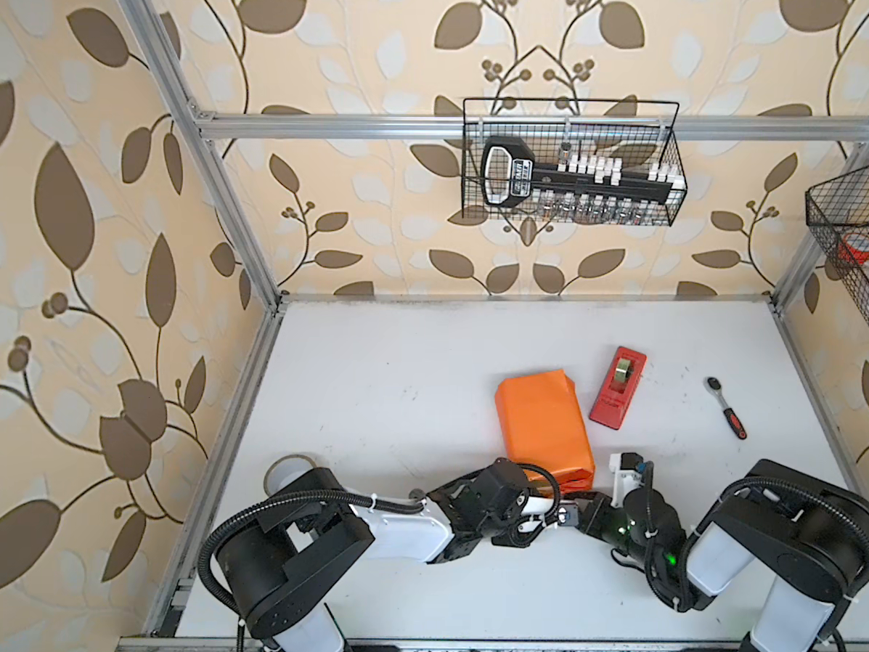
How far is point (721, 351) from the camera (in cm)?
113.7
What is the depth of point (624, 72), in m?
0.87
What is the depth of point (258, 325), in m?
1.24
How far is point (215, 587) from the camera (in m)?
0.47
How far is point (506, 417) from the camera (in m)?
0.96
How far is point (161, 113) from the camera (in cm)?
88.4
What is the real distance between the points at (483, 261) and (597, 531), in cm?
62.6
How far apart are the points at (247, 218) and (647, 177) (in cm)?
79.4
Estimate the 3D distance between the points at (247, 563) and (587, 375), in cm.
74.6
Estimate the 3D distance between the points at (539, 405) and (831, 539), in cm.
54.4
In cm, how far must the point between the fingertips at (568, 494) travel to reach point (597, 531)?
10.4
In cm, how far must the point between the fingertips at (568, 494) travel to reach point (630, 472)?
13.2
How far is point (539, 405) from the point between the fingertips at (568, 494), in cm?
16.4
